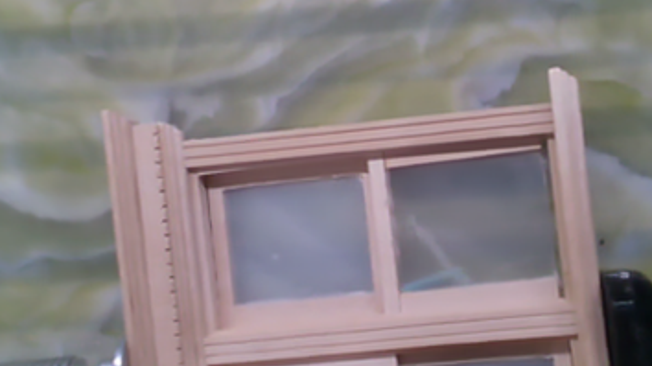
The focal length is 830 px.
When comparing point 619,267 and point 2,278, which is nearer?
point 619,267

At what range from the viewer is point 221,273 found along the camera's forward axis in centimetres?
27.6

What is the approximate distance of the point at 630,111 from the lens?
0.259 meters

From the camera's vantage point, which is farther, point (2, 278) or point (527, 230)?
point (2, 278)

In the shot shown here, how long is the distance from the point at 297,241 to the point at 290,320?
2.6 centimetres

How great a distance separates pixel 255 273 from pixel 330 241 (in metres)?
0.028

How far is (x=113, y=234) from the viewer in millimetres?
290

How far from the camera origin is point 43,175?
295mm

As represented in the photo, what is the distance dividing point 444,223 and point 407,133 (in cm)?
3.3

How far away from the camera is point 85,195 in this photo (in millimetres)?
292

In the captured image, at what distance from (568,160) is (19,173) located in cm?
18.6

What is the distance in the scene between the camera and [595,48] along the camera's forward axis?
0.261 metres

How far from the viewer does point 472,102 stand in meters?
0.268

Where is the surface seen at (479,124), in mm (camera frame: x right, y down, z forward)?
(46, -18, 246)

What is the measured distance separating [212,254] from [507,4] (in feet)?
0.412

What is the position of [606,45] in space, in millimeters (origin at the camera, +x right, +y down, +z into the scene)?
(89, -44, 260)

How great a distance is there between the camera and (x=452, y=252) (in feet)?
0.857

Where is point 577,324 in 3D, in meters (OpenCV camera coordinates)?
(0.073, 0.041, 0.237)

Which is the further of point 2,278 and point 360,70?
point 2,278

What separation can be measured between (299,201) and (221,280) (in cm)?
3.7

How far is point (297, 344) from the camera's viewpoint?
26.1 centimetres
